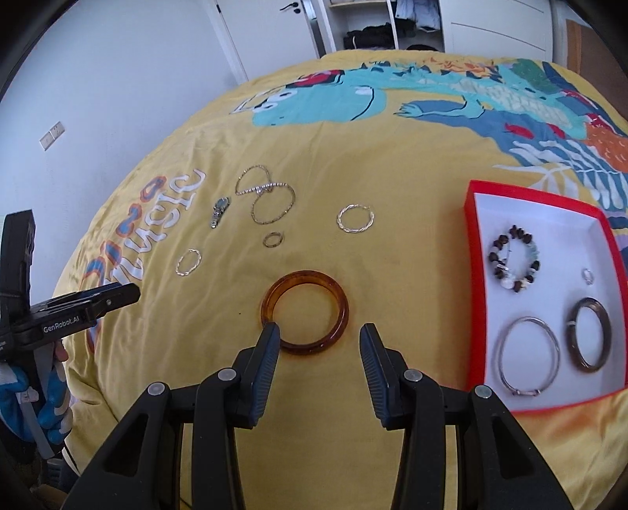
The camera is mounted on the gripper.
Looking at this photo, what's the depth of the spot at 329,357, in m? 0.179m.
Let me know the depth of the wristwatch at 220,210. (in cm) 31.5cm.
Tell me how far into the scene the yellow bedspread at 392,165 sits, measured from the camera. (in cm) 27.9cm.
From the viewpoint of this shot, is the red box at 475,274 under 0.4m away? Yep.
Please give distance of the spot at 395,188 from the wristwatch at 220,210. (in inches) 9.2in.
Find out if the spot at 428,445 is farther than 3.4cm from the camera Yep.
